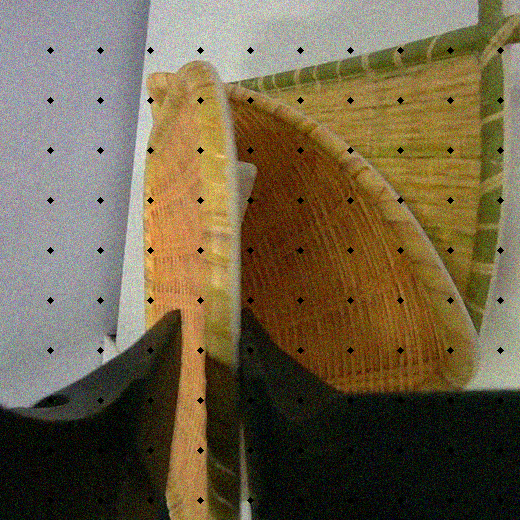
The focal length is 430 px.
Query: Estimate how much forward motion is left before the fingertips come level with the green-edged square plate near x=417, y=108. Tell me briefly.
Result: It's 7.8 cm.
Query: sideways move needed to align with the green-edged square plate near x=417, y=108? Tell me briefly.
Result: 8.4 cm to the right, approximately.
